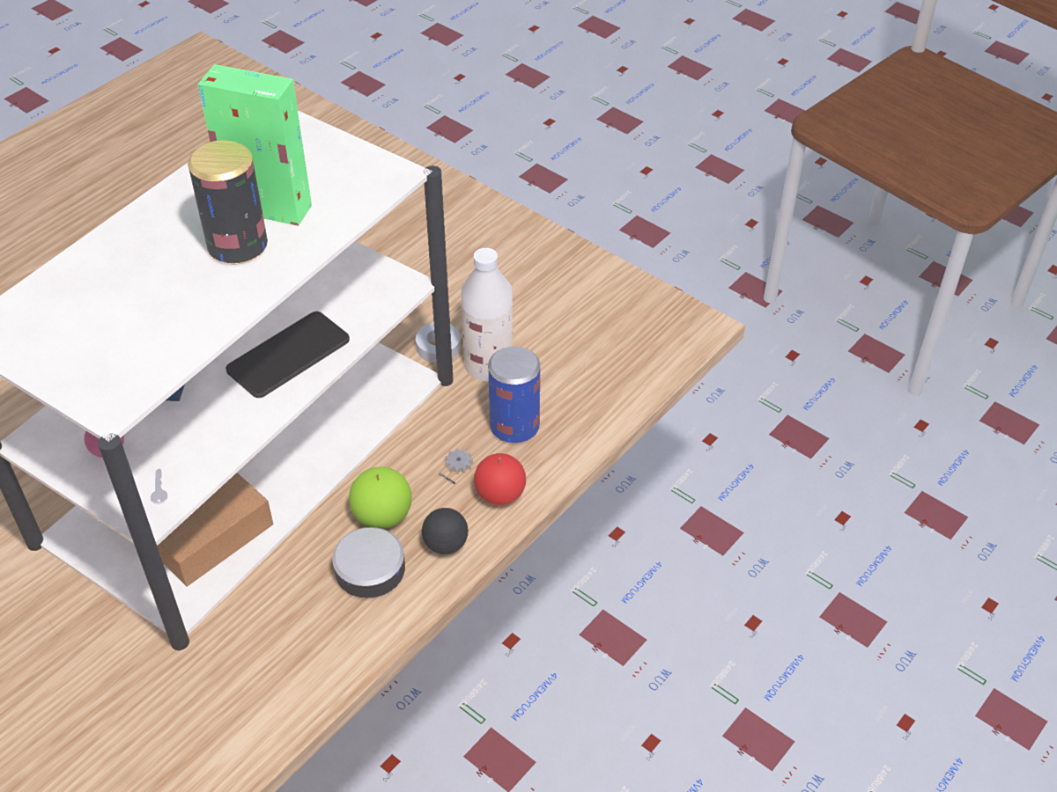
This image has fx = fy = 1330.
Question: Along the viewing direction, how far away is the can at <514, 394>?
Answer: 1.67 meters

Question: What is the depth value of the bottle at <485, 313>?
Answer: 1.73 meters

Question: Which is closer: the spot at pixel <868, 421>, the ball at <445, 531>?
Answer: The ball at <445, 531>

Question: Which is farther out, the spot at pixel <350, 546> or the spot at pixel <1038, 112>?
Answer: The spot at pixel <1038, 112>

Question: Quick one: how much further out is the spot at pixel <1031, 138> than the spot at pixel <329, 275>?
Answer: 0.85 meters

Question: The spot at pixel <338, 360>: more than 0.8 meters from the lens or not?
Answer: Yes

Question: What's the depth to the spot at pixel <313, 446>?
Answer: 1.73 meters

